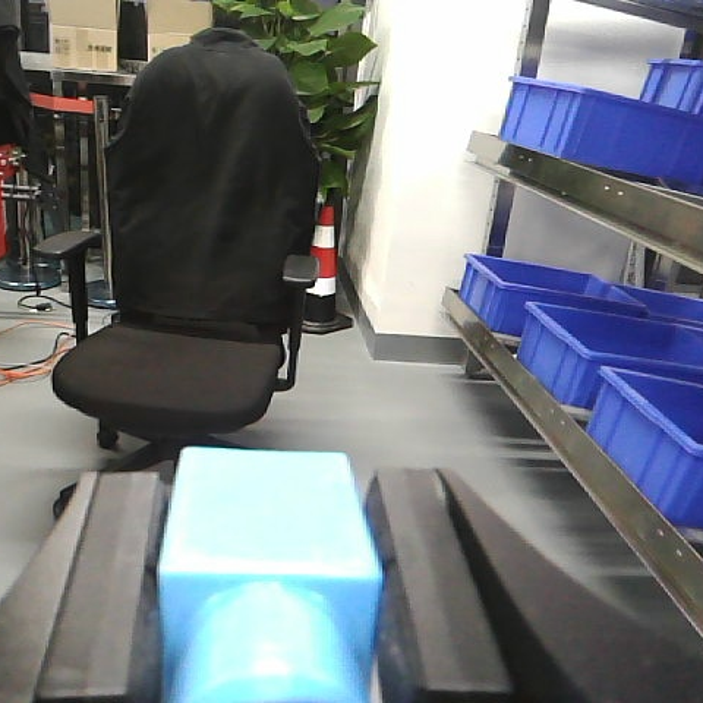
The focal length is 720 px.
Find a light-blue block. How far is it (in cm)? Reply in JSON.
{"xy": [267, 557], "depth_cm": 8.4}
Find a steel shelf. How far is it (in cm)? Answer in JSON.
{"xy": [555, 403], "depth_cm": 175.5}
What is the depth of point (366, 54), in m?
3.139
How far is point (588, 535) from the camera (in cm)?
191.4
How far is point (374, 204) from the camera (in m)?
2.931
